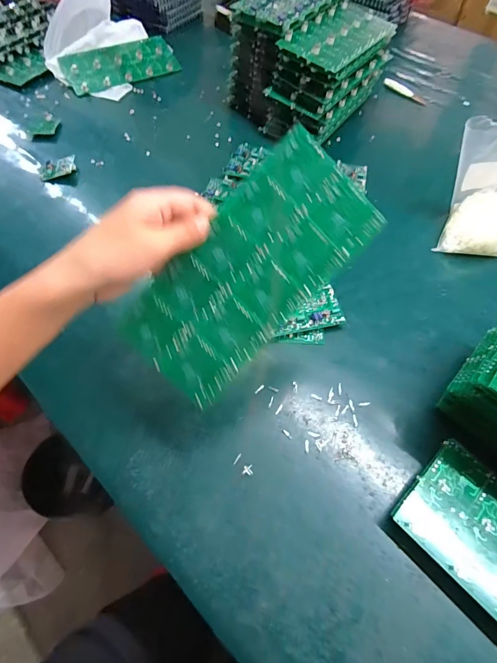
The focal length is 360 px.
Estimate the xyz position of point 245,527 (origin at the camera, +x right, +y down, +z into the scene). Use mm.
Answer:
(-3, 185, 344)

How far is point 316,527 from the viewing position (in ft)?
1.142

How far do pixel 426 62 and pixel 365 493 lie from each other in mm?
989

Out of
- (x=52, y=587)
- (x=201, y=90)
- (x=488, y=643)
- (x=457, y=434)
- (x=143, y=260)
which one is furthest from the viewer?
(x=52, y=587)

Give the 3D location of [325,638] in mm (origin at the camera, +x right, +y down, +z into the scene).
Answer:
(64, 254, 303)

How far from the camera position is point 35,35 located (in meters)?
0.812

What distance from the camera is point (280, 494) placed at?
1.180 feet

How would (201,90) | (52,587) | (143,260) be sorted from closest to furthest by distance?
(143,260)
(201,90)
(52,587)

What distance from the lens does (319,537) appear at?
0.345m

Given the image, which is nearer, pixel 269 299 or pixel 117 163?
pixel 269 299

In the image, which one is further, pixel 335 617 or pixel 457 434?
pixel 457 434

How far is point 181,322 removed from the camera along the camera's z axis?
311 mm

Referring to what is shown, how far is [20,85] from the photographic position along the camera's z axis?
0.730 m

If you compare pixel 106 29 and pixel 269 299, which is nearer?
pixel 269 299

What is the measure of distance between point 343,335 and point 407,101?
63.2 cm

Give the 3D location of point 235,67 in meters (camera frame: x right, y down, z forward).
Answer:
(-0.024, -0.491, 0.677)

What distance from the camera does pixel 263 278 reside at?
309 mm

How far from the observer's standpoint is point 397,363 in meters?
0.438

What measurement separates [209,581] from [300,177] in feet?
1.156

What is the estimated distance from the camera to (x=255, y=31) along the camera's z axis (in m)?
0.597

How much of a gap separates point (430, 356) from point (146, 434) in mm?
342

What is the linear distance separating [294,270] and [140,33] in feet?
2.750

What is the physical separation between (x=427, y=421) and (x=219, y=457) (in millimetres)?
230
